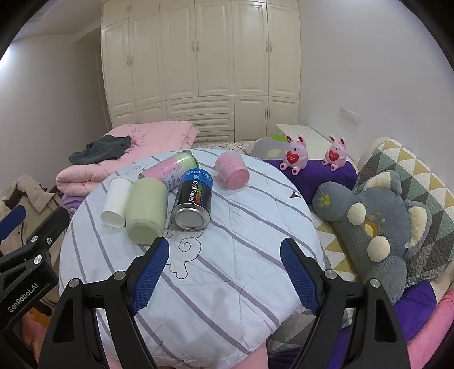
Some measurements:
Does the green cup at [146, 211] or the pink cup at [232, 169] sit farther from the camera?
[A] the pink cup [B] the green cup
[A] the pink cup

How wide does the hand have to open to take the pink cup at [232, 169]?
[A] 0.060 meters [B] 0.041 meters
[A] 0.060 meters

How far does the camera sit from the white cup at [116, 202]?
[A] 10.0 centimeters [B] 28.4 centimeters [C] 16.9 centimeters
[B] 28.4 centimeters

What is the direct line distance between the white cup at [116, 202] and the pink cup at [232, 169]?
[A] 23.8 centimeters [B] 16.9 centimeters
[A] 23.8 centimeters

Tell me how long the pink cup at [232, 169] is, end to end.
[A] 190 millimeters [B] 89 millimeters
[B] 89 millimeters

